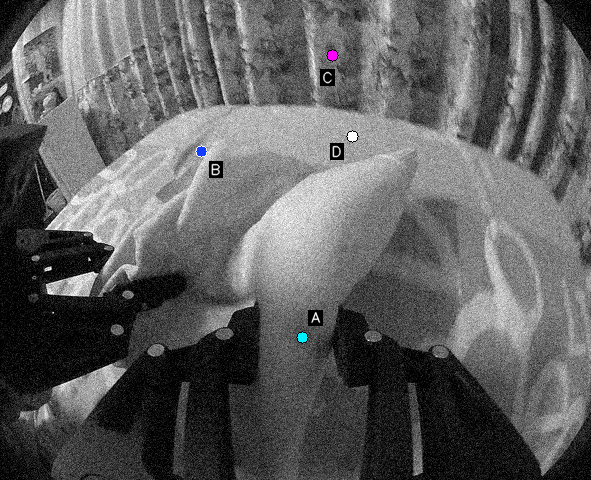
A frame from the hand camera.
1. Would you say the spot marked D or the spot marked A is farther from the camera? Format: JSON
{"value": "spot marked D"}
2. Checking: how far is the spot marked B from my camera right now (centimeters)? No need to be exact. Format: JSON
{"value_cm": 37}
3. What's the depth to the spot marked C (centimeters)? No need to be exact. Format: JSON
{"value_cm": 50}
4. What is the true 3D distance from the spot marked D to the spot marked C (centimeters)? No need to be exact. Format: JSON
{"value_cm": 38}
